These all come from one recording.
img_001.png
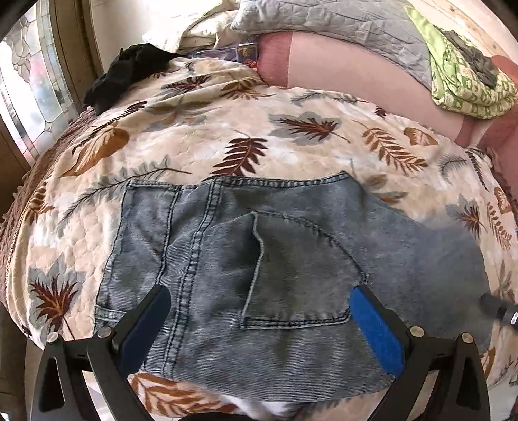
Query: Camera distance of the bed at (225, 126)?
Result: The bed at (225, 126) sits about 35.9 cm away.
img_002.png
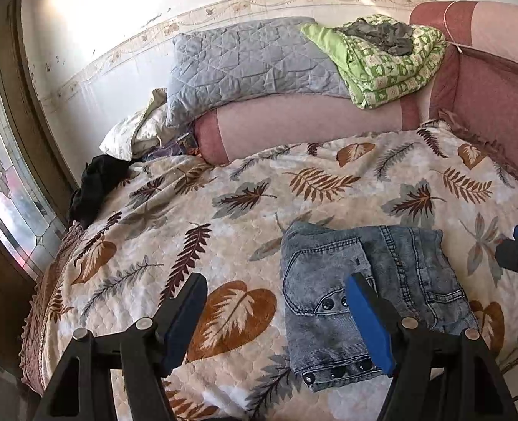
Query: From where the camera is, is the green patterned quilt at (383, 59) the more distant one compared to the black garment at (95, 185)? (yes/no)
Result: No
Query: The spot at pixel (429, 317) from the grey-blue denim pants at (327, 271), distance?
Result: I'd say 14.7 cm.
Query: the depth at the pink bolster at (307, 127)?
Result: I'd say 70.8 cm.
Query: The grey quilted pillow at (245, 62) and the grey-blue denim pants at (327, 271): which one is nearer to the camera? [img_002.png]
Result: It looks like the grey-blue denim pants is nearer.
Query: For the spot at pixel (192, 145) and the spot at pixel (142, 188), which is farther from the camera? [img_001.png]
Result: That would be the spot at pixel (192, 145).
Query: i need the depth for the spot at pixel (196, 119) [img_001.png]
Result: About 36.6 cm.
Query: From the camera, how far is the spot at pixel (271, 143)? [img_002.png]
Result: Looks like 73.7 cm.
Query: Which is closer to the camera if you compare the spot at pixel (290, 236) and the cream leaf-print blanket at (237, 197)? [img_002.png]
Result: The spot at pixel (290, 236) is nearer.
